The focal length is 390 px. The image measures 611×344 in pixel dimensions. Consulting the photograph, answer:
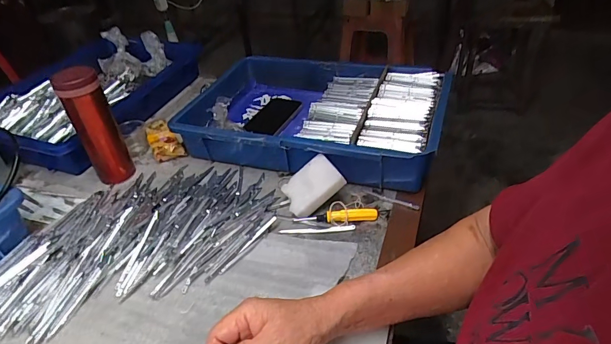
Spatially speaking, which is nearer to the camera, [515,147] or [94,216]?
[94,216]

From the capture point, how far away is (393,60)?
1.680 meters

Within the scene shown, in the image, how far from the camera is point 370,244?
50.0 cm

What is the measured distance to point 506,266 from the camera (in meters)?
0.287

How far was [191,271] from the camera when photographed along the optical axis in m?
0.483

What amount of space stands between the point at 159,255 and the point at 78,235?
13.0cm

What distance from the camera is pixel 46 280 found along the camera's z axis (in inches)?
18.97

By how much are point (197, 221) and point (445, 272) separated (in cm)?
32.4

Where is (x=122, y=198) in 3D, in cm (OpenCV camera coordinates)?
(-27.3, 3.9, 58.7)

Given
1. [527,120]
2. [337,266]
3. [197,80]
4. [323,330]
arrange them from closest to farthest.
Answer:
1. [323,330]
2. [337,266]
3. [197,80]
4. [527,120]

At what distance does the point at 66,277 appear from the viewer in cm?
48.9

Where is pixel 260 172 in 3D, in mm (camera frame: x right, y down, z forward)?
(-73, 1, 638)

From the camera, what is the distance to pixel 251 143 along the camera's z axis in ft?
1.940

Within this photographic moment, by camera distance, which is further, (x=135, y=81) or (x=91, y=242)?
(x=135, y=81)

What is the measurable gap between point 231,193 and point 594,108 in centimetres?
158.5

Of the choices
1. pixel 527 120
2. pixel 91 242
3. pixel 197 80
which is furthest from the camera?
pixel 527 120

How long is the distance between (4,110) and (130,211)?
39.2cm

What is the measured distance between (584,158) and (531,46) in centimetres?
149.3

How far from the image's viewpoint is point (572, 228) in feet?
0.770

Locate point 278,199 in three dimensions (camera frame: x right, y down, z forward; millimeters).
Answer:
(-40, 40, 580)

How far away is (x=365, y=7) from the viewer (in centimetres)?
145.4

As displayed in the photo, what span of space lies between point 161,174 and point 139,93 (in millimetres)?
223
